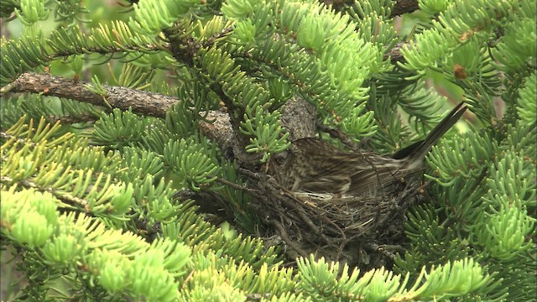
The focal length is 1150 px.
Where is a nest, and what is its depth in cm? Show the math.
Pixel: (337, 221)
Endpoints: (252, 206), (403, 230)
Size in pixels = sqrt((403 - 252)^2 + (230 - 206)^2) = 153 px
Real size: about 10.0 cm
Depth = focal length * real size / size in pixels = 1150 * 10.0 / 153 = 75.2 cm
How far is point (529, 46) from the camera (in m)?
0.567
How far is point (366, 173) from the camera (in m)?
0.871
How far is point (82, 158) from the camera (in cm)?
58.4
